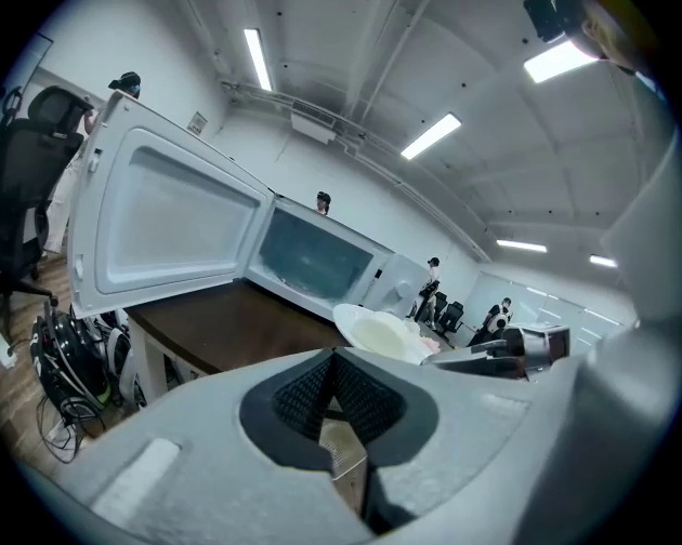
Question: Could you estimate how much farther the spot at 467,209 is from the camera than the spot at 283,131, in m? No need to be exact.
Answer: 0.5 m

Question: Estimate depth: the spot at 366,167. (in m) No need to be exact.
Answer: 3.3 m

Question: Depth to the spot at 256,172, please. (in m) No need to be exact.
Answer: 3.0 m

Question: what depth is the spot at 311,287 at
(in m) No need to be exact.
Answer: 0.5 m

